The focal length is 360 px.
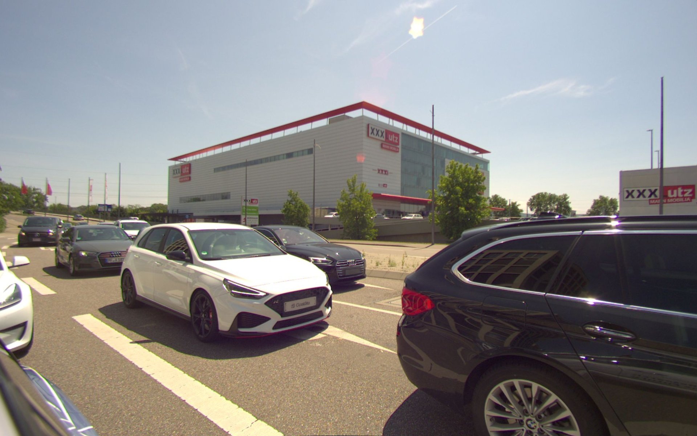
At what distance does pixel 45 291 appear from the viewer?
785 centimetres

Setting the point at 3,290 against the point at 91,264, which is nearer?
the point at 3,290

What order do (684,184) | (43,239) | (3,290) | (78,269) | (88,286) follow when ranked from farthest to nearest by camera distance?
1. (684,184)
2. (43,239)
3. (78,269)
4. (88,286)
5. (3,290)

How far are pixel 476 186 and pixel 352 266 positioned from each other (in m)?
28.4

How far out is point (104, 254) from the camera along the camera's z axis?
10.0 m

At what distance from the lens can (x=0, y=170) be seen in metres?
57.5

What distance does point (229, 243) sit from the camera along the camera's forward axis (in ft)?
20.3

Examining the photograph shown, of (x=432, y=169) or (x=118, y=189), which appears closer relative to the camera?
(x=432, y=169)

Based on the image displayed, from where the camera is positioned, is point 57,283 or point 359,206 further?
point 359,206

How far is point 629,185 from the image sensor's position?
1178 inches

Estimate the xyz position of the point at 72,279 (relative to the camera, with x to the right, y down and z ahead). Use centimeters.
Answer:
(-715, 161, 955)

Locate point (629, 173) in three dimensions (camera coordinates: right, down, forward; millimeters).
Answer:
(23665, -3439, 29957)

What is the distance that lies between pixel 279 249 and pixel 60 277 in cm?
808

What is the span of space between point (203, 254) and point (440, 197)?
3237 centimetres

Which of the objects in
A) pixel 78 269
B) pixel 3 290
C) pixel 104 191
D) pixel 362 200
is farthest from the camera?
pixel 104 191

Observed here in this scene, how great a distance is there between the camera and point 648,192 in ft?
95.2

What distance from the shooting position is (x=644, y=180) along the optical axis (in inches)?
1151

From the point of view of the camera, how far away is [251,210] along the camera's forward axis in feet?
185

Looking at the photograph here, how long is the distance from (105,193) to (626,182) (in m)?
84.3

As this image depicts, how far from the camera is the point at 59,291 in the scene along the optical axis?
7.97 meters

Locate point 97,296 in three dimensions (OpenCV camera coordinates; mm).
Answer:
(-4934, 1558, 7278)

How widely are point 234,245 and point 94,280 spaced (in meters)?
5.48

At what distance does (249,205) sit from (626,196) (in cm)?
4618
